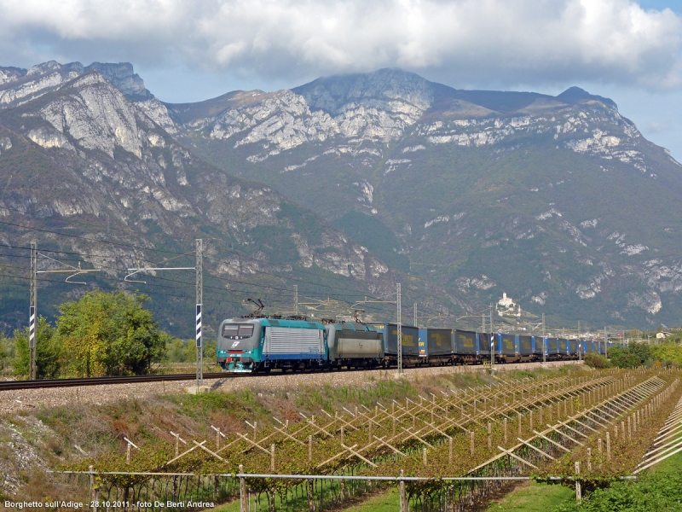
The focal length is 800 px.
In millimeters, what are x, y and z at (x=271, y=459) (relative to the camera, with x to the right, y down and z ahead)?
(-2674, 7824, 30656)

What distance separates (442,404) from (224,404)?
1782 centimetres

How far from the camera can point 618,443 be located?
34688 mm

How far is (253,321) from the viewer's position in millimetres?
57969

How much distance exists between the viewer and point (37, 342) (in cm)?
6391

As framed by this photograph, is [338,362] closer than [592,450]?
No

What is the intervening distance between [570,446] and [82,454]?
29.8 meters

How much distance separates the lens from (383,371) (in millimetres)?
69312

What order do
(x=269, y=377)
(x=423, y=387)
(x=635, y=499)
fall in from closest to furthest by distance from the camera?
1. (x=635, y=499)
2. (x=269, y=377)
3. (x=423, y=387)

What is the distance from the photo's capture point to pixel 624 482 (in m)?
25.7

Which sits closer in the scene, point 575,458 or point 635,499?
point 635,499

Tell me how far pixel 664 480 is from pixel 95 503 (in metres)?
18.9

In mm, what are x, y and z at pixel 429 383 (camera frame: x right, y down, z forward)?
(7802, 11269, 70438)

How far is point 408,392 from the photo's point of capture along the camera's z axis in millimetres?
65000

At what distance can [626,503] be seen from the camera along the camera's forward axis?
920 inches

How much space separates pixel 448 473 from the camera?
2862cm

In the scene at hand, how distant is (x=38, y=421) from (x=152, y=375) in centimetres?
2716

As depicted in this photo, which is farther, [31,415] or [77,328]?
[77,328]

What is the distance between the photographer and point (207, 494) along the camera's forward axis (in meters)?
34.7

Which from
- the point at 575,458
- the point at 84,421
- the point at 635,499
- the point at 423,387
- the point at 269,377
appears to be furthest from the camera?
the point at 423,387

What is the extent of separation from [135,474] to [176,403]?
47.6 feet

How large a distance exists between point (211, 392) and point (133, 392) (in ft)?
17.6

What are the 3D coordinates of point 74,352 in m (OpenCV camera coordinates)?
(-23.81, 8.57, 71.19)
